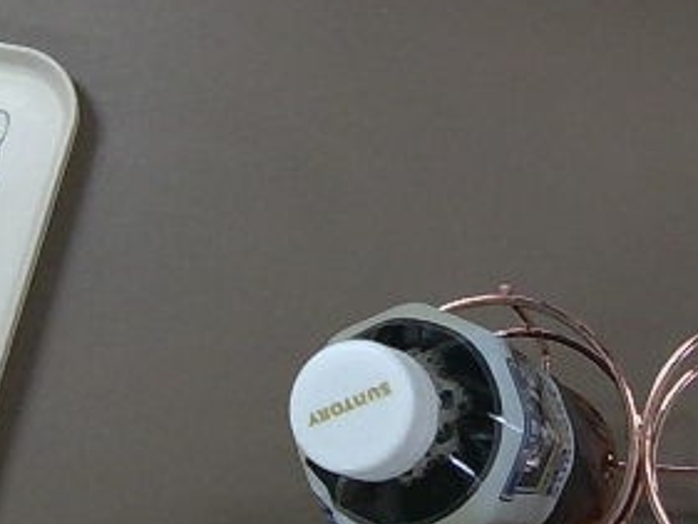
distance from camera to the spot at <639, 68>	52.8 cm
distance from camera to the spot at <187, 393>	51.9 cm
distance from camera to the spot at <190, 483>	50.9 cm
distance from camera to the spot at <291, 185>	53.6 cm
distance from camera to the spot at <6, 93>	56.3 cm
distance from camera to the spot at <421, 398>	30.5 cm
